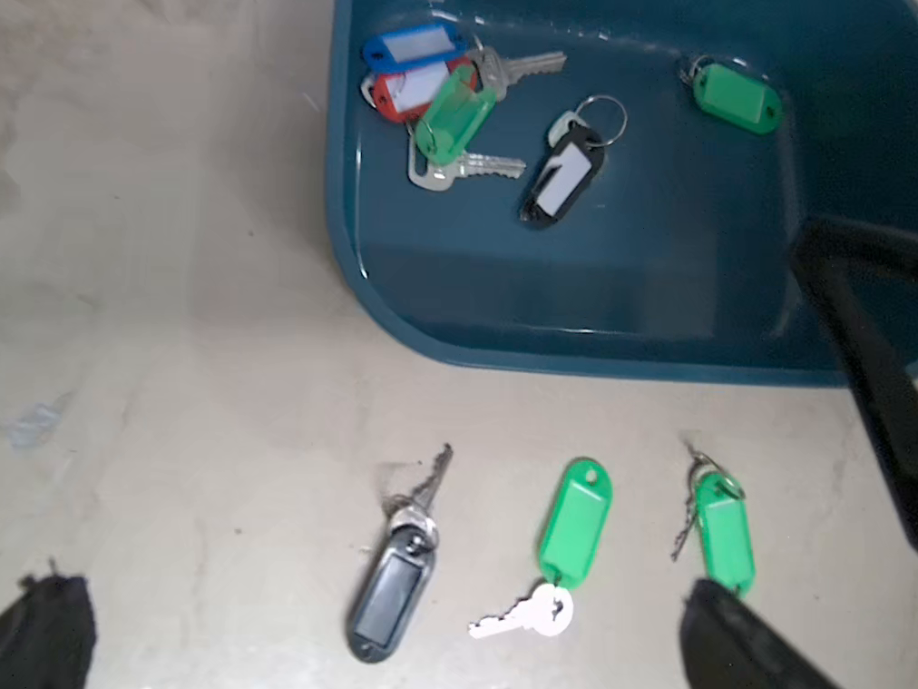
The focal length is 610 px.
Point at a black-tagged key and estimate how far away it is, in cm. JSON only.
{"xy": [571, 167], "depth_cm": 26.4}
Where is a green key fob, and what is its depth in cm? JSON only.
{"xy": [584, 496], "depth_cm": 24.8}
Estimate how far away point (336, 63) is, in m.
0.204
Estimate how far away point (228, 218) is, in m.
0.244
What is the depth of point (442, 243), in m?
0.255
